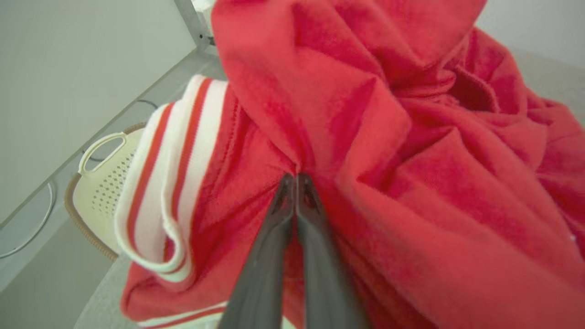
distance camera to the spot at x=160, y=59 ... 0.67 m
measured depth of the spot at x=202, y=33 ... 0.72 m
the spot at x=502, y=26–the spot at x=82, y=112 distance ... 0.87 m
